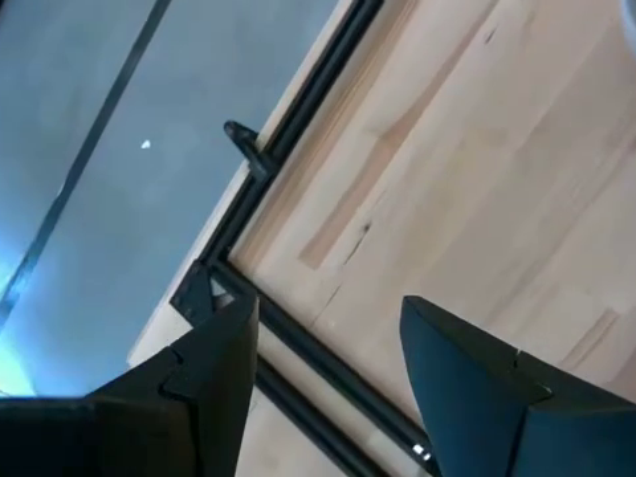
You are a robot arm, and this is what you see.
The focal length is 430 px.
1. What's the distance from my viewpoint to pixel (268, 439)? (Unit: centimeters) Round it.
42
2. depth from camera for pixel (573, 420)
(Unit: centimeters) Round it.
5
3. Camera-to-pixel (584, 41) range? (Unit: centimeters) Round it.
35
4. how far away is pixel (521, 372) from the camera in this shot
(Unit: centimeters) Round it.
7
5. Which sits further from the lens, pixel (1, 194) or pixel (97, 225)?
pixel (1, 194)
